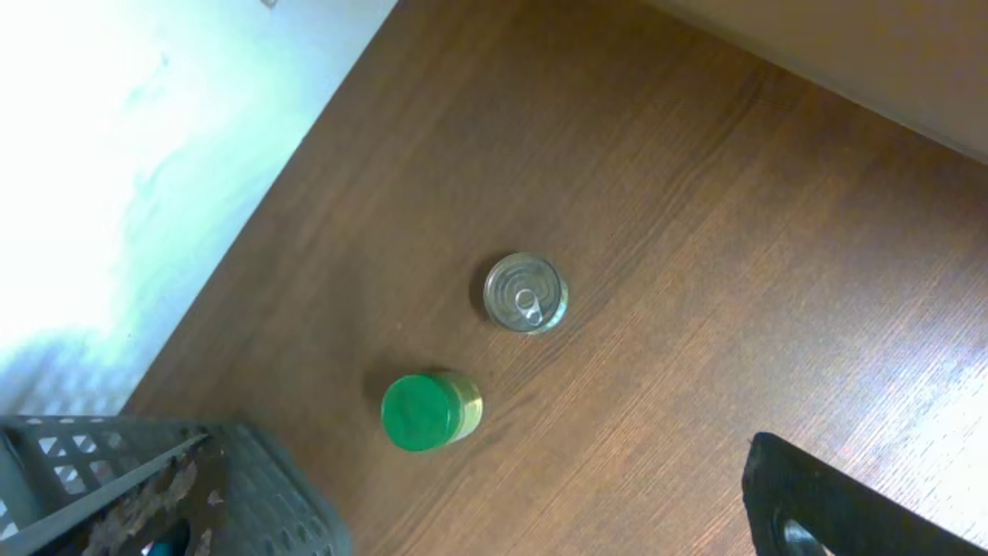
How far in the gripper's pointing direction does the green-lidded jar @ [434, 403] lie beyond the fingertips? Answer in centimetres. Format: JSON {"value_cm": 26.7}
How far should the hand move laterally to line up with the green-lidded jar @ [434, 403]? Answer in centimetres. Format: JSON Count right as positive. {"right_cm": -4.8}
